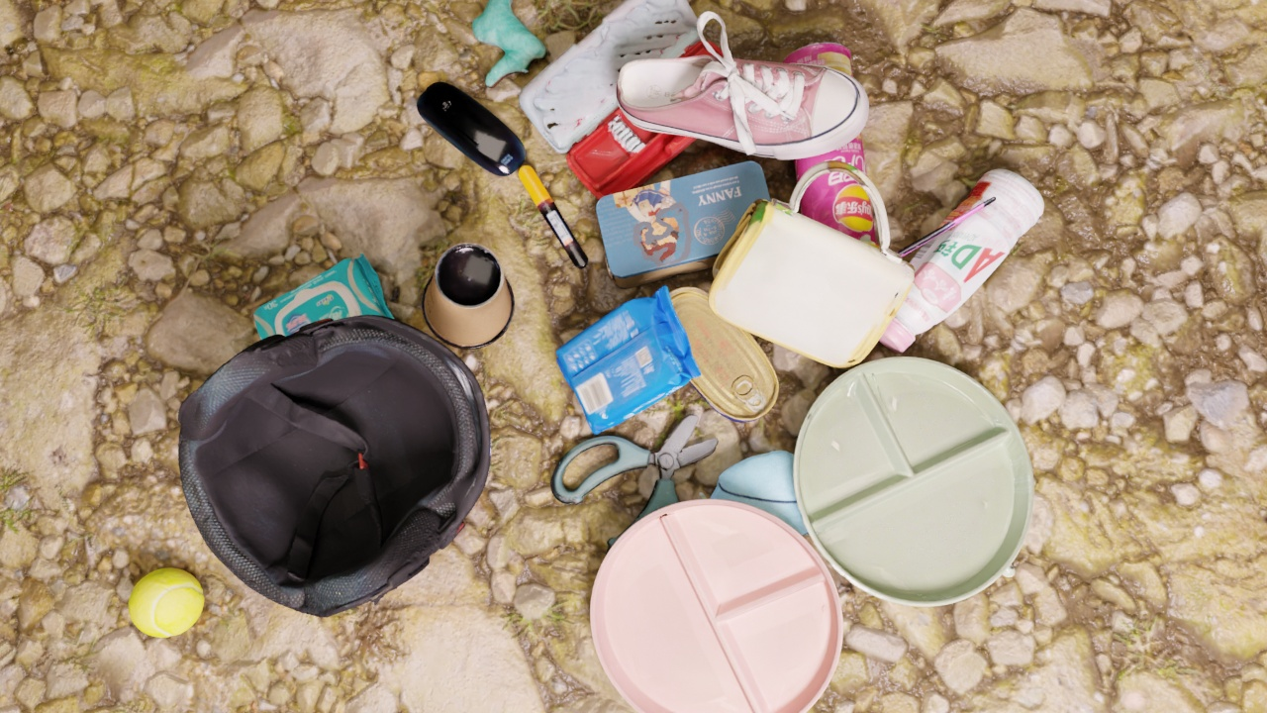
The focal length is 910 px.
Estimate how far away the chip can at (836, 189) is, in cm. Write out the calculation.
Edges: (817, 42), (845, 234)
True size across the line of sight ≈ 19.1 cm
Size in the image = √((845 − 817)² + (234 − 42)²) = 194 px
Depth = focal length × true size ÷ size in the image = 910 × 19.1 ÷ 194 = 89.6 cm
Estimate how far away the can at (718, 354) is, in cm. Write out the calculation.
Edges: (670, 292), (772, 408)
True size across the line of sight ≈ 15.1 cm
Size in the image = √((772 − 670)² + (408 − 292)²) = 154 px
Depth = focal length × true size ÷ size in the image = 910 × 15.1 ÷ 154 = 89.2 cm
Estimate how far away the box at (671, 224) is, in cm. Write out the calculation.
Edges: (602, 239), (769, 197)
True size across the line of sight ≈ 17.1 cm
Size in the image = √((769 − 602)² + (239 − 197)²) = 172 px
Depth = focal length × true size ÷ size in the image = 910 × 17.1 ÷ 172 = 90.5 cm
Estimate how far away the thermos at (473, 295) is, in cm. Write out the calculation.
Edges: (468, 243), (468, 348)
True size across the line of sight ≈ 10.1 cm
Size in the image = 348 − 243 = 105 px
Depth = focal length × true size ÷ size in the image = 910 × 10.1 ÷ 105 = 87.5 cm
